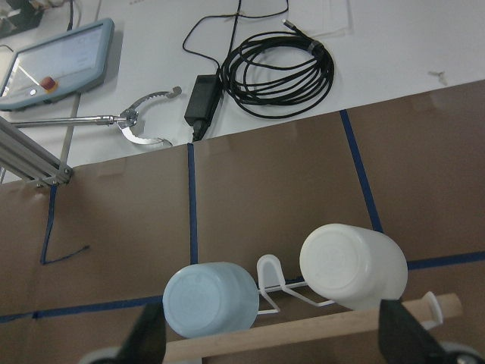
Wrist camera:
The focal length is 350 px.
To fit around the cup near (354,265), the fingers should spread 6.1 cm.
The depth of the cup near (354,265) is 26.2 cm.
